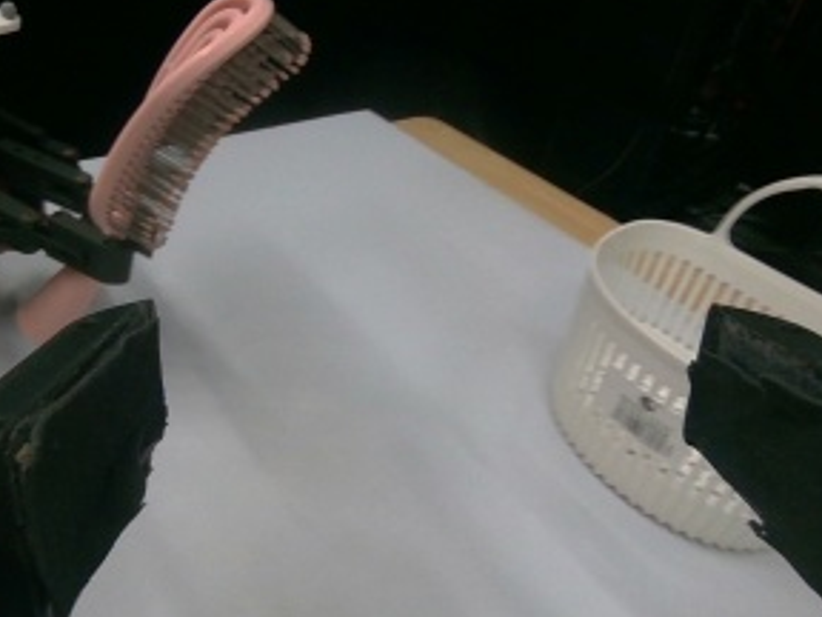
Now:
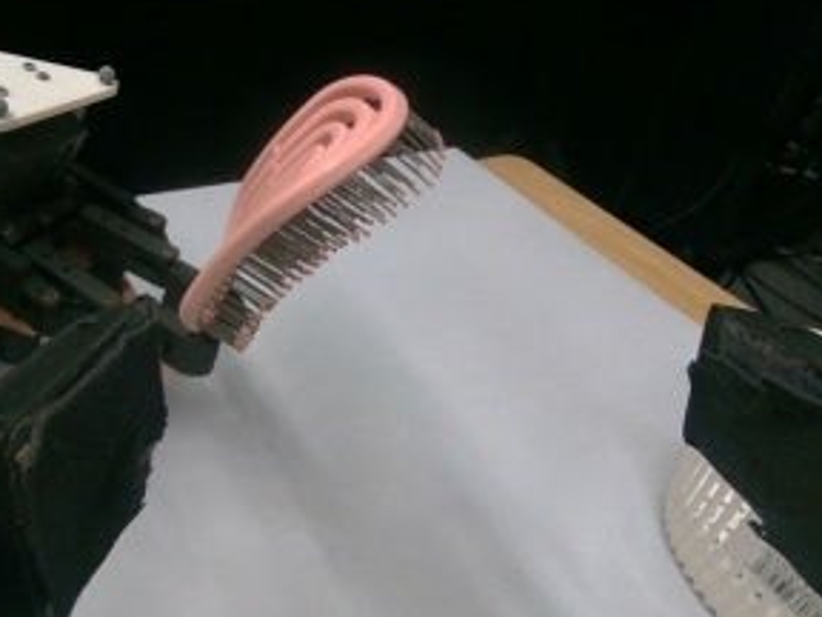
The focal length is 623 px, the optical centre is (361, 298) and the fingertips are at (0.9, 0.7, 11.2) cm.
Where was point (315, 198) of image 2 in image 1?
[200, 76]
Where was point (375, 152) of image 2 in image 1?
[245, 40]
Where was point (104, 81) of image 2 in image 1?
[6, 16]
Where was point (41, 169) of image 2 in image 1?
out of view
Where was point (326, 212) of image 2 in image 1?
[214, 87]
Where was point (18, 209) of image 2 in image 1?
out of view
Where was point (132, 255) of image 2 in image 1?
[49, 184]
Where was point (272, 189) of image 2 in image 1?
[161, 82]
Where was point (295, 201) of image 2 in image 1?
[178, 83]
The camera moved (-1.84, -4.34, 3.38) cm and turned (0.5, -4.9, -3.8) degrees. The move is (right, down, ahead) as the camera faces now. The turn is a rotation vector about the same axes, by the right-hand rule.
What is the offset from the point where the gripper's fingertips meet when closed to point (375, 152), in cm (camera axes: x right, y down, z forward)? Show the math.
Match in image 1: (245, 40)
Lens distortion: small
With the camera's turn undone = (245, 40) rotated by (-0.5, 4.9, 3.8) degrees = (317, 44)
Shift in y = 44 - 152 = -108 px
Pixels from centre = 44 - 298 = -254 px
Depth = (focal length × move down - pixels from centre × move ahead) / shift = (623 × (-4.34) - (-254) × 3.38) / (-108) = (-2703.82 - (-858.52)) / (-108) = -1845.3 / (-108) = 17.1 cm
Right of the camera = (x - centre x) × depth / focal length = (375 - 361) × 17.1 / 623 = 0.4 cm
Down from the camera = (y - centre y) × depth / focal length = (152 - 298) × 17.1 / 623 = -4.0 cm
From the fingertips = (right, down, depth) - fingertips = (0.4, -4.0, 17.1) - (0.9, 0.7, 11.2) = (-0.5, -4.7, 5.9) cm
Between the fingers? no
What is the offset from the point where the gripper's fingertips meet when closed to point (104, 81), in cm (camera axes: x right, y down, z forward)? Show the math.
Match in image 1: (6, 16)
Lens distortion: small
With the camera's turn undone = (6, 16) rotated by (-0.5, 4.9, 3.8) degrees = (93, 14)
Shift in y = 14 - 81 = -67 px
Pixels from centre = 14 - 298 = -284 px
Depth = (focal length × move down - pixels from centre × move ahead) / shift = (623 × (-4.34) - (-284) × 3.38) / (-67) = (-2703.82 - (-959.92)) / (-67) = -1743.9 / (-67) = 26.0 cm
Right of the camera = (x - centre x) × depth / focal length = (104 - 361) × 26.0 / 623 = -10.7 cm
Down from the camera = (y - centre y) × depth / focal length = (81 - 298) × 26.0 / 623 = -9.1 cm
From the fingertips = (right, down, depth) - fingertips = (-10.7, -9.1, 26.0) - (0.9, 0.7, 11.2) = (-11.6, -9.8, 14.8) cm
Between the fingers? no
